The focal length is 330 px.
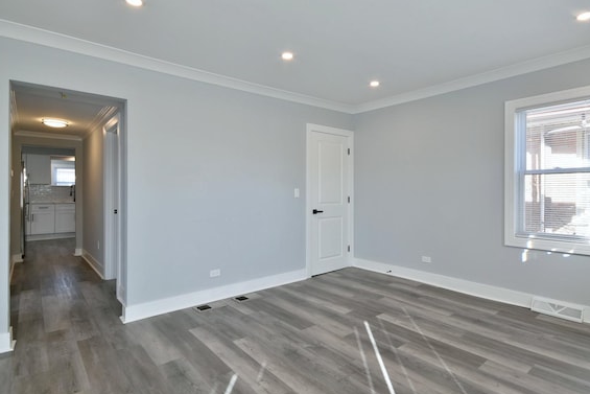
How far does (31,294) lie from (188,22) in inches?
161

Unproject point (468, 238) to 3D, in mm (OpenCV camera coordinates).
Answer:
(2194, 525, 4100)

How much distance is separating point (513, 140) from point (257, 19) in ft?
10.1

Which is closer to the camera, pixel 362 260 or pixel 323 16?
pixel 323 16

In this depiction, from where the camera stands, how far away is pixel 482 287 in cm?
396

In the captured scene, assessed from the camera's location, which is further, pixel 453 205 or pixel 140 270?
pixel 453 205

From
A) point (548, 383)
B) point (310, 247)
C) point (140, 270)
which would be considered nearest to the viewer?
point (548, 383)

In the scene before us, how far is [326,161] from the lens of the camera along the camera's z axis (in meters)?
5.22

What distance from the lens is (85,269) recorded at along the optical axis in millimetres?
5855

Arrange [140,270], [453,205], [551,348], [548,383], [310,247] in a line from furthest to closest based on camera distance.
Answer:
[310,247] → [453,205] → [140,270] → [551,348] → [548,383]

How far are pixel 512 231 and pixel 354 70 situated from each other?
2.58 meters

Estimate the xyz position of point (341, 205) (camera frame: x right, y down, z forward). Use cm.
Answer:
(79, 13, 546)

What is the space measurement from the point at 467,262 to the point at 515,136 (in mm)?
1626

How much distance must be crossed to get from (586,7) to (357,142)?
3368 millimetres

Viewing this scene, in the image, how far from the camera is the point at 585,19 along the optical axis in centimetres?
252

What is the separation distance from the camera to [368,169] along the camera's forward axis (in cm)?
534

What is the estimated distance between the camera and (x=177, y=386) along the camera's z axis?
7.64ft

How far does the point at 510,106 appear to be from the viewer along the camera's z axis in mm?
3652

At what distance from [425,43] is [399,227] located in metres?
2.69

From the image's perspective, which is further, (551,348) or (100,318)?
(100,318)

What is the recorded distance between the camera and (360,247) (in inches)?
216

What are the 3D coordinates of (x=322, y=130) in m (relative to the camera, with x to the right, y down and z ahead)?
(0.43, -1.05, 5.13)

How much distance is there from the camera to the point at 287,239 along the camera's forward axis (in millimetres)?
4771
